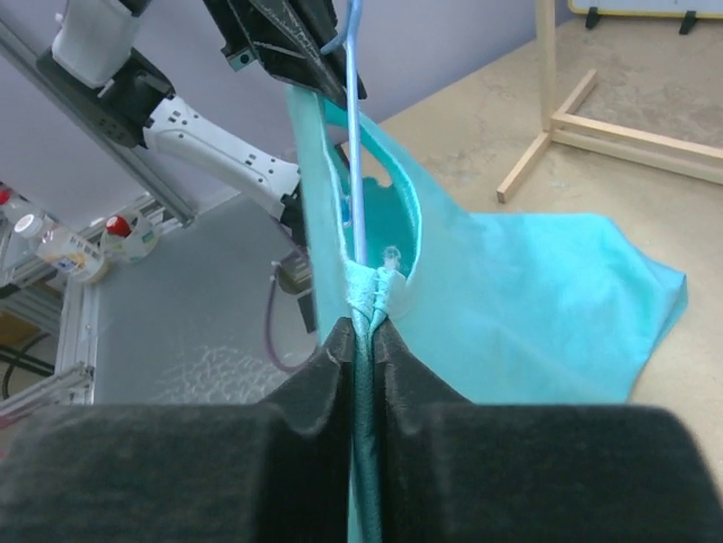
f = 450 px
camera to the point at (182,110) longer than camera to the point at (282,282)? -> No
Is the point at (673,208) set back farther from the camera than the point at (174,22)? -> No
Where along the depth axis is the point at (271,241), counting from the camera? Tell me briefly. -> Around 76.2 cm.
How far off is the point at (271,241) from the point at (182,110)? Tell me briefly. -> Looks like 27.0 cm.
